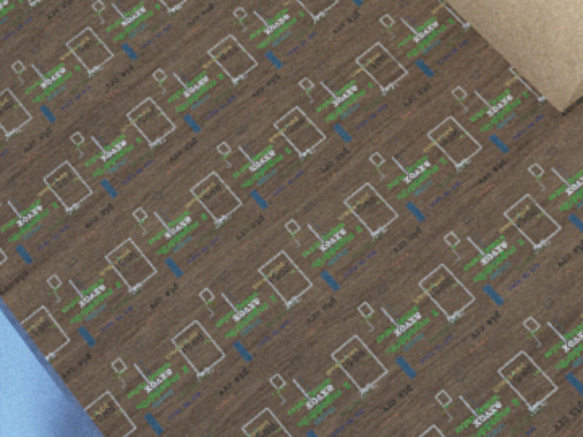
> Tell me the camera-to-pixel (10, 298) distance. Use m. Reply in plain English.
I'd estimate 1.58 m.
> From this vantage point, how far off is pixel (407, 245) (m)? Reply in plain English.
Estimated at 1.60 m.
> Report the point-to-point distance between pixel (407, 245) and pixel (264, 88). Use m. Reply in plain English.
The distance is about 0.39 m.
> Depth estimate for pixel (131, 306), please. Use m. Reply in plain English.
It's 1.57 m away.
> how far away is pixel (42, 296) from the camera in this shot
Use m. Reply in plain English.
Maybe 1.58 m.
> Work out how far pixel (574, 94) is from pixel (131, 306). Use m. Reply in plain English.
Approximately 0.84 m.
